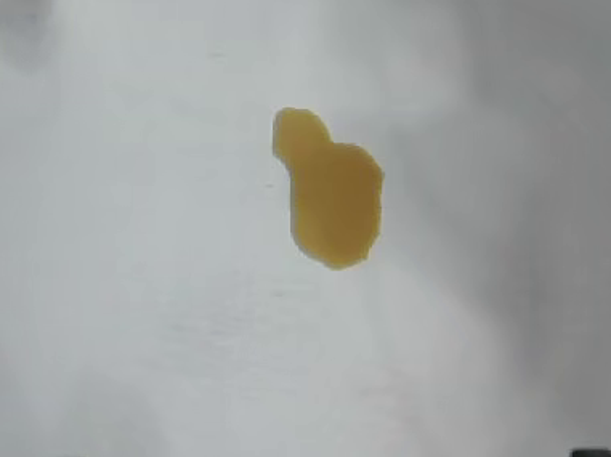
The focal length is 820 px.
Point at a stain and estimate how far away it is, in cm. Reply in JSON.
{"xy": [334, 177], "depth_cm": 36.0}
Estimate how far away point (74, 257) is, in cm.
50.4
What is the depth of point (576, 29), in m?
0.28
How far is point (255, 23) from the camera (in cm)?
37.8
